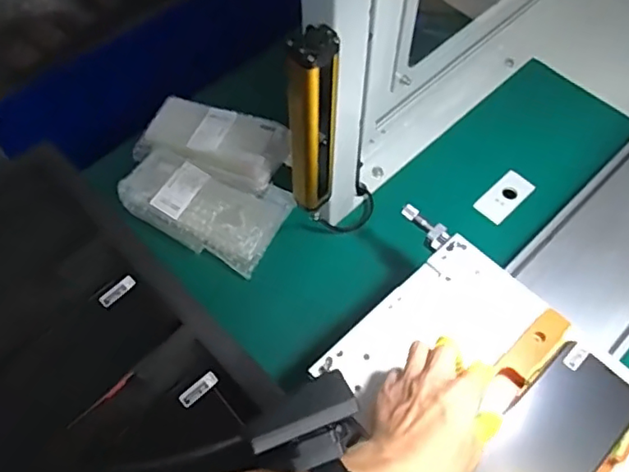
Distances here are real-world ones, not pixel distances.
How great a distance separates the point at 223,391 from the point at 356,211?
1.086 feet

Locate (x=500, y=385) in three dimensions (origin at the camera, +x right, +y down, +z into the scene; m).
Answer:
(0.154, 0.124, 0.477)

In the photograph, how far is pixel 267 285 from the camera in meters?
0.65

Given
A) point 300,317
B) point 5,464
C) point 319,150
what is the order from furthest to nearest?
1. point 300,317
2. point 319,150
3. point 5,464

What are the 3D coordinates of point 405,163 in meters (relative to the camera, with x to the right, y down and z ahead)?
(0.116, -0.093, 0.736)

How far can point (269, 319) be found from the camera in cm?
61.9

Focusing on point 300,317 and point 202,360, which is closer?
point 202,360

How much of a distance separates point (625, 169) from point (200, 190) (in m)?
0.47

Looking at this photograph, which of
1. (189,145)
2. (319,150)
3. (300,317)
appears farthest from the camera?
(189,145)

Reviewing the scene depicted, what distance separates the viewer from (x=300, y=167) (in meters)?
0.50

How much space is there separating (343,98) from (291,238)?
21.6 centimetres

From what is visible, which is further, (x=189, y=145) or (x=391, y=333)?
(x=189, y=145)

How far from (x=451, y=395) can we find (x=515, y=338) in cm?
12.7

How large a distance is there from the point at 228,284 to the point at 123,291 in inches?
7.35

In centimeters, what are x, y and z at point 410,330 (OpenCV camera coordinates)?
(8.5, 8.3, 51.0)

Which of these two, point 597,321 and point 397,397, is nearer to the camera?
point 397,397

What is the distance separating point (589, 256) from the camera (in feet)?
1.86

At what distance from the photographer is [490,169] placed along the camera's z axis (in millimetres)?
717

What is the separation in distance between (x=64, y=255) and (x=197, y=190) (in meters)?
0.21

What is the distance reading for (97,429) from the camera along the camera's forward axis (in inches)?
16.50

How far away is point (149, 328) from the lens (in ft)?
1.47

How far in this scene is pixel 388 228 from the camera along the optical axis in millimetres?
667

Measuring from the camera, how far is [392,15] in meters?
0.52
